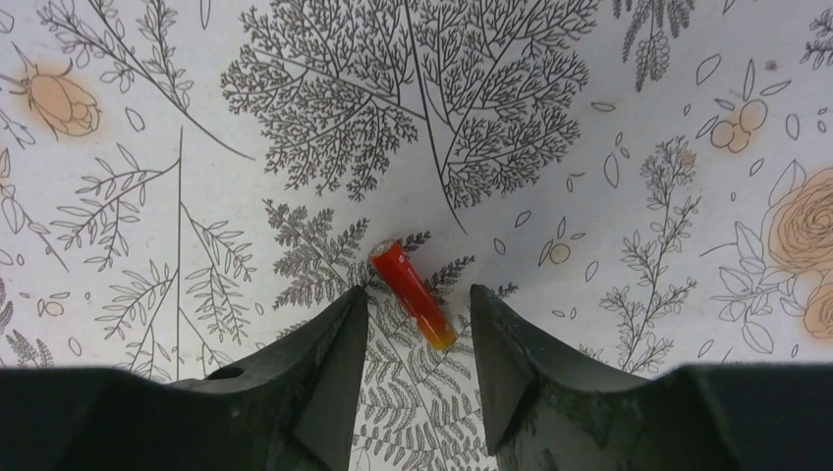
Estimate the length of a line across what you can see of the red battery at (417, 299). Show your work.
Physical size ≈ 4.6 cm
Edge pixels: (378, 244), (449, 345)
Size in the image = √((449 − 378)² + (345 − 244)²) = 123 px
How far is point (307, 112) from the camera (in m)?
0.126
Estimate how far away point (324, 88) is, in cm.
12.4
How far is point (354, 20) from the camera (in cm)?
11.7
